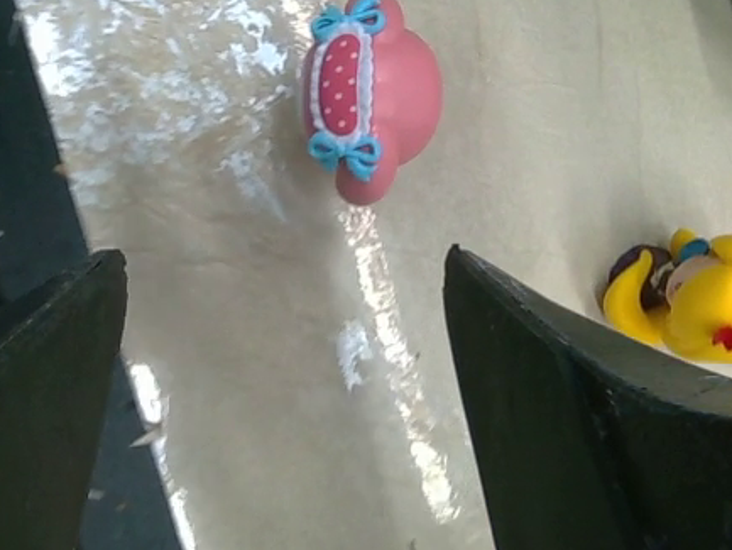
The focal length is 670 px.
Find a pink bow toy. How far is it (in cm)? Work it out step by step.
Location: (371, 95)
Edges: (313, 20), (411, 158)
Span in the image = √((411 - 313)² + (158 - 20)²) = 169 px
True span ≈ 4.4 cm
Depth = focal length · true span / span in the image = 670 · 4.4 / 169 = 17.4 cm
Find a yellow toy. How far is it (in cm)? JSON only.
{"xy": [709, 298], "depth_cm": 17.8}
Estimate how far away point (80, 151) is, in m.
0.21
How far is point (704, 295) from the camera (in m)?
0.18
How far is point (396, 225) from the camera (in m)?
0.22
